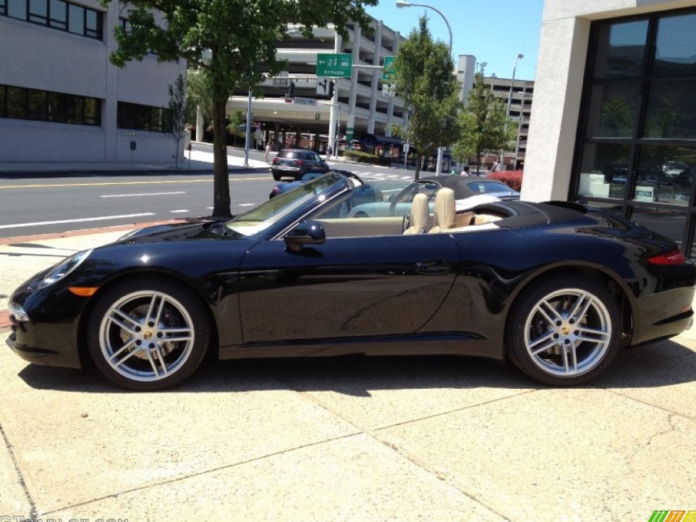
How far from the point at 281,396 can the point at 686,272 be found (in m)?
2.75

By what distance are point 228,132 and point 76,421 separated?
74601 millimetres

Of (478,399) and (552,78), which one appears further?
(552,78)

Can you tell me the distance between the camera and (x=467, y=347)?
13.1 ft

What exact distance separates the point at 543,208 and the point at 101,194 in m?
17.2

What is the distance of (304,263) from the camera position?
3.87m

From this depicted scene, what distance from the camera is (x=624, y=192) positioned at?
8.38 metres

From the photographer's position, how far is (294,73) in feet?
262

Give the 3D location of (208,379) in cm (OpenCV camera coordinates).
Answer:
(-87, 74, 411)

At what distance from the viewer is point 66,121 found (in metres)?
33.7

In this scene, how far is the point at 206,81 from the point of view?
1295cm

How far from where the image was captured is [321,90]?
34584 mm

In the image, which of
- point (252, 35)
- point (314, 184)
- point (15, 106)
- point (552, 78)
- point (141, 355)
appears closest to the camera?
point (141, 355)

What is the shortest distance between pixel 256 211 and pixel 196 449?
6.64 feet

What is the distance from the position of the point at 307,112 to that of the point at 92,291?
254 ft

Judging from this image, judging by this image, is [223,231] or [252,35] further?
[252,35]

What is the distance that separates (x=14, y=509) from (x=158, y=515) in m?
0.57

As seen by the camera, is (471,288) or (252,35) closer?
(471,288)

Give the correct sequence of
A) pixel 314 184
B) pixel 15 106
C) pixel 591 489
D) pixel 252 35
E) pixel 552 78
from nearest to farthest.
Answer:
pixel 591 489, pixel 314 184, pixel 552 78, pixel 252 35, pixel 15 106

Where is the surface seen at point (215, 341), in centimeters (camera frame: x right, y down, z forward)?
(-79, 48, 394)

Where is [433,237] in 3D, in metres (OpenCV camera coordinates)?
(0.53, -0.15, 4.08)

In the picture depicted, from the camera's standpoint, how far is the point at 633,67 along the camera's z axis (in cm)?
822

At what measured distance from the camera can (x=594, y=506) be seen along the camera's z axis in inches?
107
